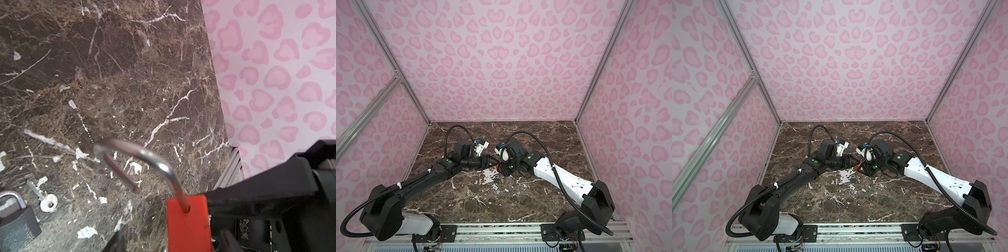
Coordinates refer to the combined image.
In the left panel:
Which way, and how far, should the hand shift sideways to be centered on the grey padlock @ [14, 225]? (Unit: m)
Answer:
left 0.137m
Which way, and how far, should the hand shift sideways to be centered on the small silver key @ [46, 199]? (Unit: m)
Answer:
left 0.127m
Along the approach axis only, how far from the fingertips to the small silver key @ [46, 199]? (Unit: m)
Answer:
0.098m
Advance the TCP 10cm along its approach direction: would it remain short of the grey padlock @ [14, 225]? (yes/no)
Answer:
no
